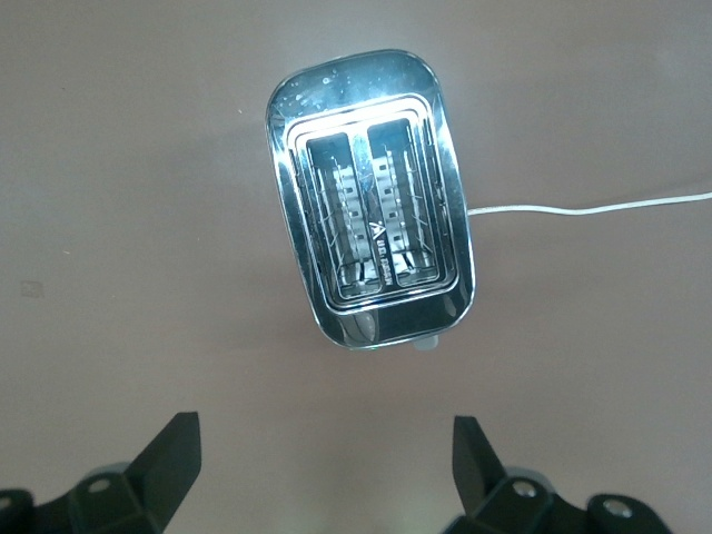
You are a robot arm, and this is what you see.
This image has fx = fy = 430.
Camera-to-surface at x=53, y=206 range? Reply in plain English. Relative to the camera, the surface at x=53, y=206 sits at a depth of 546 millimeters.
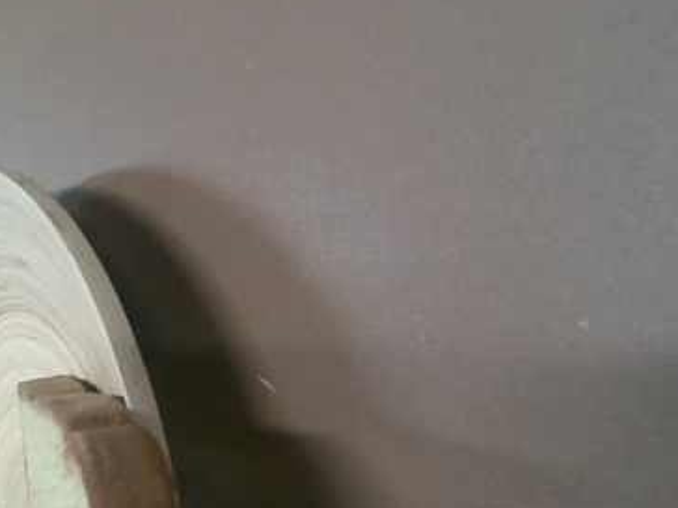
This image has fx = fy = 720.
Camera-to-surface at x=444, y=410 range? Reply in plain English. Relative to the camera, the surface at x=444, y=410 sits at a depth of 171 millimeters.
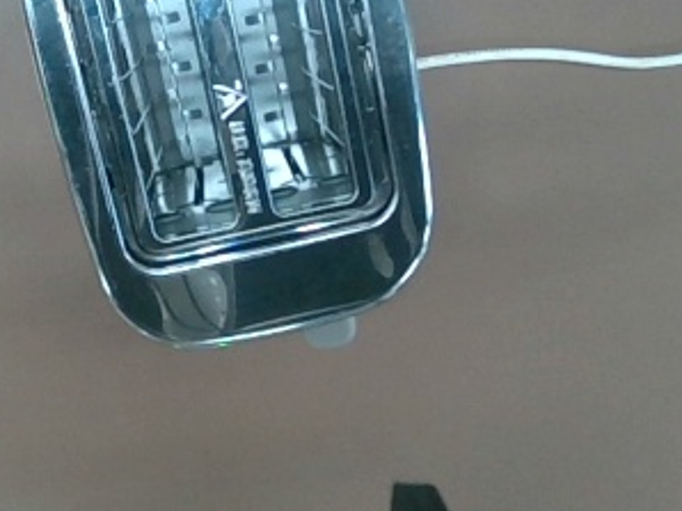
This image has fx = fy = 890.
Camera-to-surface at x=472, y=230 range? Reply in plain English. Relative to the camera, the surface at x=472, y=230 sits at a depth of 589 millimeters.
